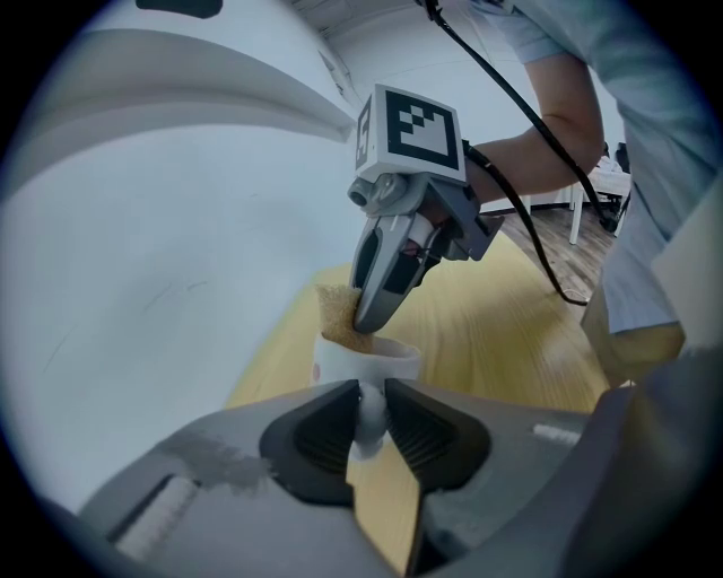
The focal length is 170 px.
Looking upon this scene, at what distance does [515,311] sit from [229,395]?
55.4 cm

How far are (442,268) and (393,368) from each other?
0.988ft

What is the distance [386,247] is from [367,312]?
0.053 m

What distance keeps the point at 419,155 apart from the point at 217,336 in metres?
0.440

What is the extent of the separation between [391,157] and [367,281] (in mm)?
92

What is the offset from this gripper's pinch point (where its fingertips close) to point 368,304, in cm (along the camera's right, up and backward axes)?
(-0.3, 4.3, -2.4)

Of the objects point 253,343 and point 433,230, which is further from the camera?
point 253,343

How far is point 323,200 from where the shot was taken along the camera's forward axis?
2.547ft

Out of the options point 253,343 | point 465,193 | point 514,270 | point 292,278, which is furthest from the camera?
point 292,278

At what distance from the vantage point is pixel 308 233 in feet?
2.099

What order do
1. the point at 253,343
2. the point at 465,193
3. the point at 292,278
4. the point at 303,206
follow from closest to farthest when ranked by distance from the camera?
the point at 465,193
the point at 253,343
the point at 292,278
the point at 303,206

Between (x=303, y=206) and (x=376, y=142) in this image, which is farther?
(x=303, y=206)

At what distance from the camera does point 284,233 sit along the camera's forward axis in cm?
51.9

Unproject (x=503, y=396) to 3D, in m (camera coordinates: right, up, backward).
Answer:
(0.149, -0.113, -0.134)

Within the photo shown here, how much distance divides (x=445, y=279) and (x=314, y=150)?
94.5 cm

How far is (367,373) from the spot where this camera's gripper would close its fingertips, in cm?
1.0

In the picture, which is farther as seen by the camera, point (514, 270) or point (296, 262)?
point (296, 262)

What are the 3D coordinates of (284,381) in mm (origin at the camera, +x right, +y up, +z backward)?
(-141, -161, -269)

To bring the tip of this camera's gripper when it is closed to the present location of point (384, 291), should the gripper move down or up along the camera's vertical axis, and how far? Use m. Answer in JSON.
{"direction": "up", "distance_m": 0.053}

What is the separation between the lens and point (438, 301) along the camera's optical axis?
11.16 inches

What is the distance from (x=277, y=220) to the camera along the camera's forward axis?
0.494 m

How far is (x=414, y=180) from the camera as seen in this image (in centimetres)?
10.5

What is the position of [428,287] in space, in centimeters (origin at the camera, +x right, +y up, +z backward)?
(12.9, 0.7, -32.4)

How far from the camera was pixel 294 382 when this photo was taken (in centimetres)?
25.9

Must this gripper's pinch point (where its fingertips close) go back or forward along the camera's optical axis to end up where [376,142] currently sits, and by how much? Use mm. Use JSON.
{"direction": "back", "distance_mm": 22}

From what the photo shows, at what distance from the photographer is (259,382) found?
0.286 meters

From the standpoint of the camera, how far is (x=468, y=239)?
0.143m
